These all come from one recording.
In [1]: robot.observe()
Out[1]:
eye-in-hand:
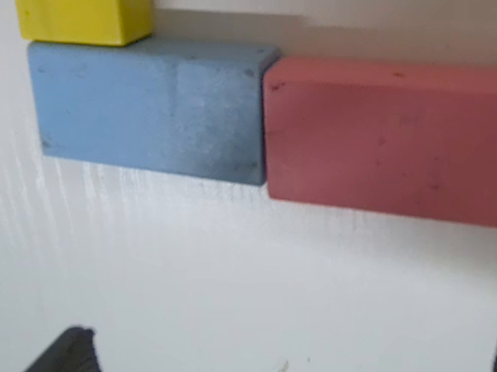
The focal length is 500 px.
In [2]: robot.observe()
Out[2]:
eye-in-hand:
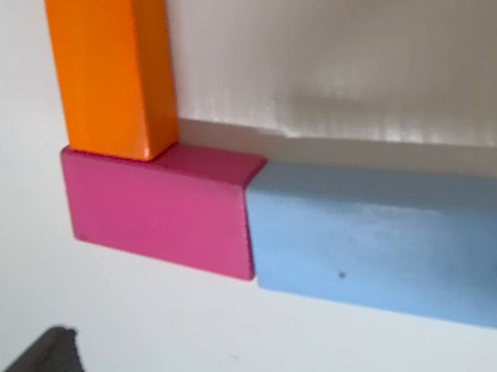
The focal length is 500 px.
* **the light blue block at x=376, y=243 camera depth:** 12.1 centimeters.
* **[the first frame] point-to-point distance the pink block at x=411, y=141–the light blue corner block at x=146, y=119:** 6.1 centimeters.
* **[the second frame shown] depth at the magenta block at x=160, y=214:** 14.6 centimeters.
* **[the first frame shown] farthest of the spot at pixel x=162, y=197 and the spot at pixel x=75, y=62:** The spot at pixel x=162, y=197.
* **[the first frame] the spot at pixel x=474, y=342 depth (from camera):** 13.3 centimeters.
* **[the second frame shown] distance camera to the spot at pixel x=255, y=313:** 16.3 centimeters.
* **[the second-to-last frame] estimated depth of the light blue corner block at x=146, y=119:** 12.2 centimeters.
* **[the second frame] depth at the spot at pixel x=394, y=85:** 11.6 centimeters.
